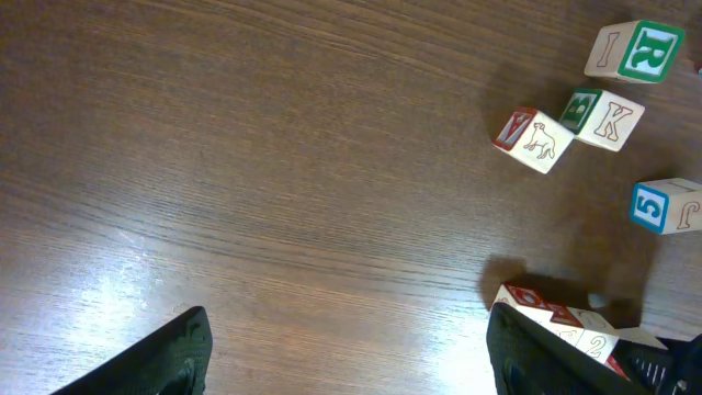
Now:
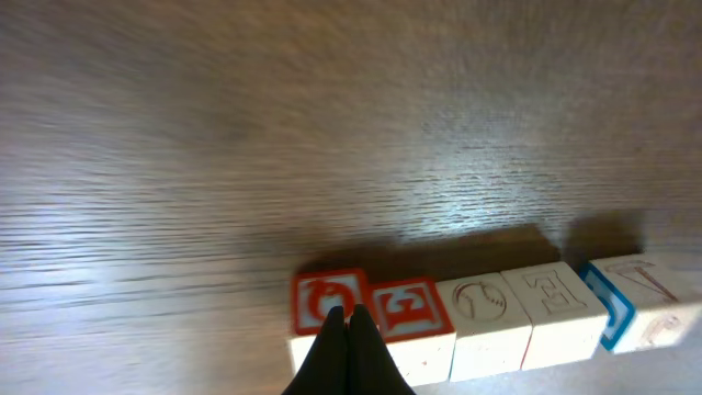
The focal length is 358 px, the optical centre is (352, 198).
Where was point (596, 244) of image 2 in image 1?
[626, 302]
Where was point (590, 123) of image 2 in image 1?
[626, 239]
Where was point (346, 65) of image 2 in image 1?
[536, 200]
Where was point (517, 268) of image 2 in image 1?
[585, 307]
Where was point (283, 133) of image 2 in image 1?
[504, 220]
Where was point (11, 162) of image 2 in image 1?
[404, 212]
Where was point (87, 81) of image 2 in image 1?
[448, 190]
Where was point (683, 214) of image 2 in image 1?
[672, 294]
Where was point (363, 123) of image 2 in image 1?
[535, 222]
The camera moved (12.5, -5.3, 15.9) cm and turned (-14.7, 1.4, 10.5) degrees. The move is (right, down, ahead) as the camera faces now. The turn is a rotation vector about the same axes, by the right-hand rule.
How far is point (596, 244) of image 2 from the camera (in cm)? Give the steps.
In image 1: (626, 302)
Lens distortion: small
With the camera's turn undone = (626, 302) rotated by (14.7, -1.4, -10.5) degrees = (612, 159)
Disparity in y = 159 − 244 = -85 px
Pixels from centre = 159 − 198 = -39 px
Depth = (focal length × move down − pixels from centre × move ahead) / disparity = (358 × (-5.3) − (-39) × 15.9) / (-85) = (-1897.4 − (-620.1)) / (-85) = -1277.3 / (-85) = 15.0 cm
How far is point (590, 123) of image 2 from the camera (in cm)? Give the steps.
In image 1: (626, 239)
Lens distortion: small
With the camera's turn undone = (626, 239) rotated by (14.7, -1.4, -10.5) degrees = (613, 97)
Disparity in y = 97 − 123 = -26 px
Pixels from centre = 97 − 198 = -101 px
Depth = (focal length × move down − pixels from centre × move ahead) / disparity = (358 × (-5.3) − (-101) × 15.9) / (-26) = (-1897.4 − (-1605.9)) / (-26) = -291.5 / (-26) = 11.2 cm
